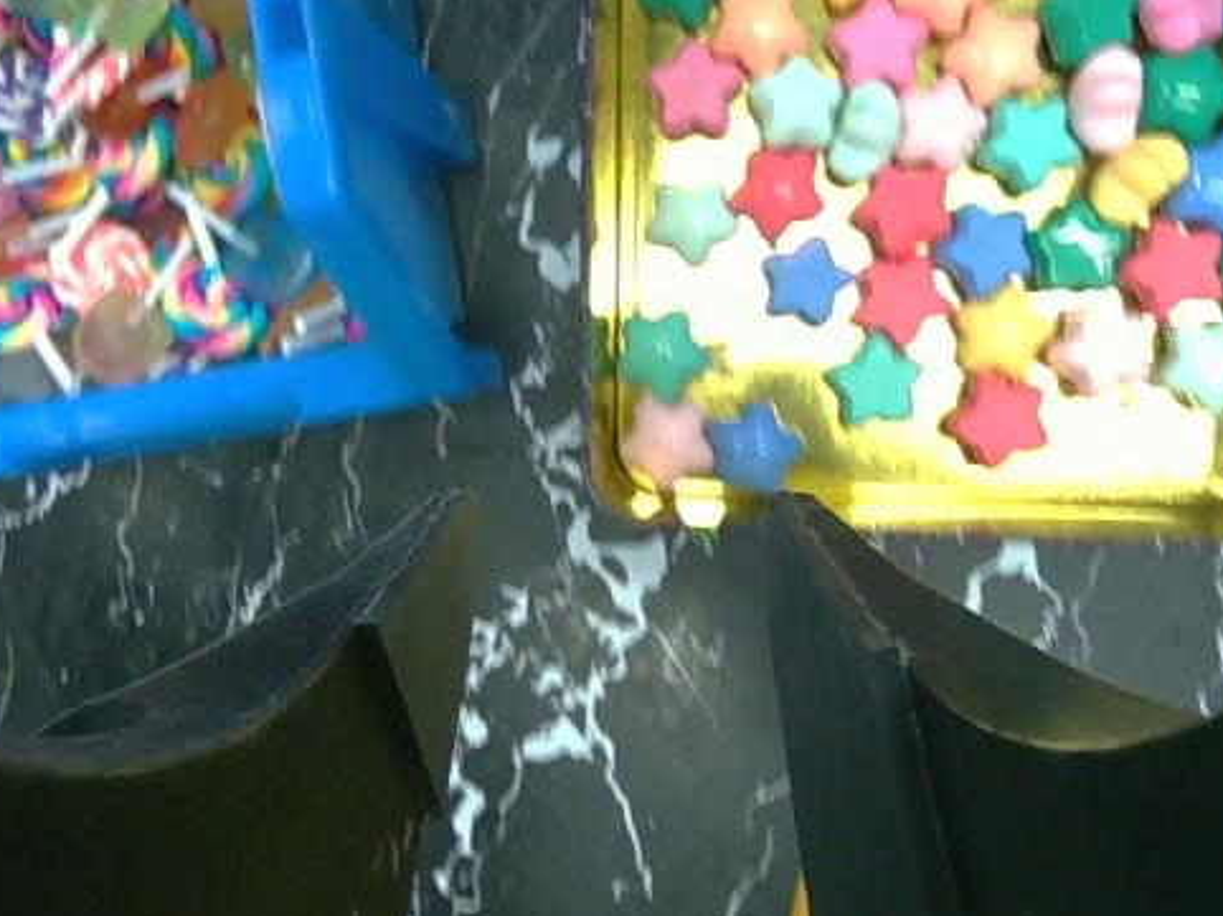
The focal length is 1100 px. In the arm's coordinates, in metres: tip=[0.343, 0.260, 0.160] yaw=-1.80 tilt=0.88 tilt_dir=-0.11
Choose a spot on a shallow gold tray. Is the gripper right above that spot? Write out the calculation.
Shallow gold tray: at (1079, 501)
Going straight down, the gripper lands at: (694, 451)
Error right in the picture ≈ 0.096 m
Error up in the picture ≈ -0.014 m
Picture right, in the arm's axes = (cos(yaw), sin(yaw)) = (cos(-1.80), sin(-1.80)) = (-0.227, -0.974)
Picture up, in the arm's axes = (-sin(yaw), cos(yaw)) = (0.974, -0.227)
Move = error right × picture right + error up × picture up = 0.096 × (-0.227, -0.974) + (-0.014) × (0.974, -0.227) = (-0.035, -0.090) m
New position = tip + move = (0.343, 0.260) + (-0.035, -0.090) = (0.308, 0.170) m
Length of the move = √((-0.035)² + (-0.090)²) = 0.097 m
Lined up (within 0.02 m)? 0.097 ≥ 0.02, so no
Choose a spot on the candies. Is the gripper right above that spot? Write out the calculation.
Candies: at (995, 46)
Going straight down, the gripper lands at: (694, 451)
Error right in the picture ≈ 0.073 m
Error up in the picture ≈ 0.096 m
Picture right, in the arm's axes = (cos(yaw), sin(yaw)) = (cos(-1.80), sin(-1.80)) = (-0.227, -0.974)
Picture up, in the arm's axes = (-sin(yaw), cos(yaw)) = (0.974, -0.227)
Move = error right × picture right + error up × picture up = 0.073 × (-0.227, -0.974) + 0.096 × (0.974, -0.227) = (0.077, -0.093) m
New position = tip + move = (0.343, 0.260) + (0.077, -0.093) = (0.420, 0.167) m
Length of the move = √(0.077² + (-0.093)²) = 0.121 m
Lined up (within 0.02 m)? 0.121 ≥ 0.02, so no
